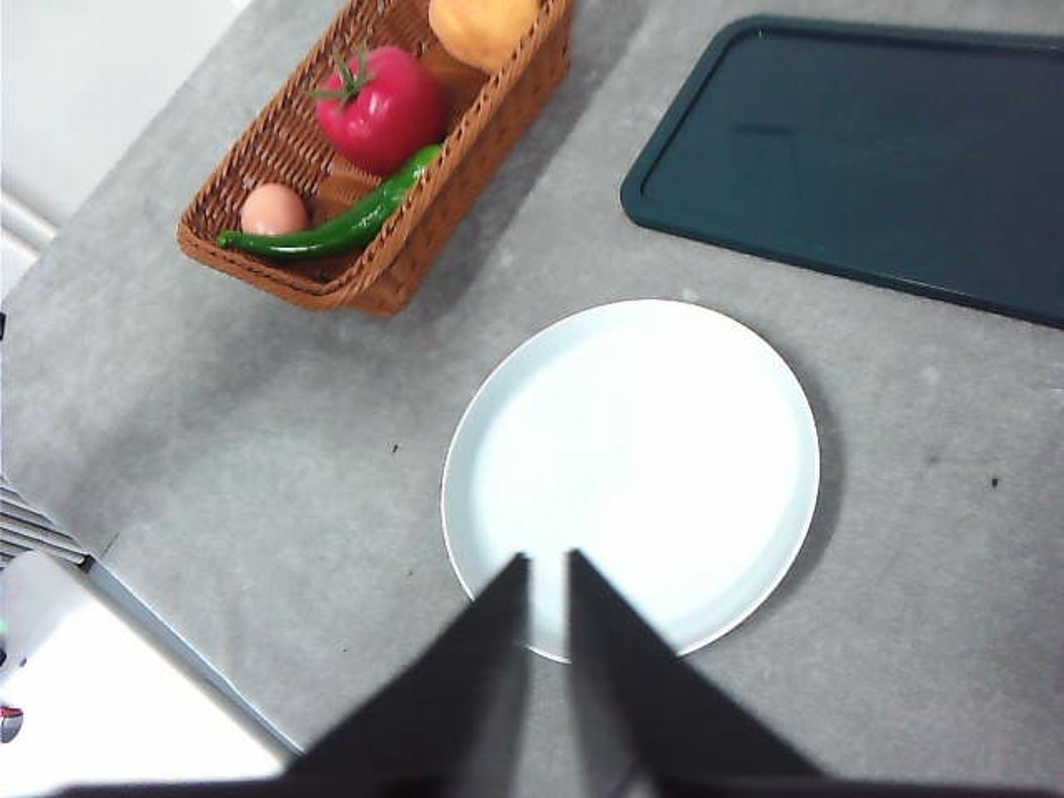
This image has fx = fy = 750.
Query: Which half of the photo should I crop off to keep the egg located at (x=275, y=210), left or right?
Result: Right
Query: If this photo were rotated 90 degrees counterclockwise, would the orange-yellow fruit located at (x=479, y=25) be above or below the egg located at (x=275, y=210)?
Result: Above
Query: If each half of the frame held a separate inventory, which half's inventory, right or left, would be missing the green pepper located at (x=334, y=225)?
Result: Right
